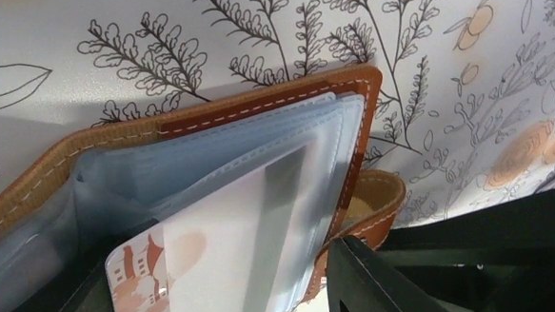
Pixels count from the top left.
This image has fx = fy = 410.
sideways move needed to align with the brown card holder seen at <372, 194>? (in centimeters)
4 centimeters right
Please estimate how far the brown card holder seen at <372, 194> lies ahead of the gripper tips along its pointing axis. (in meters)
about 0.03 meters
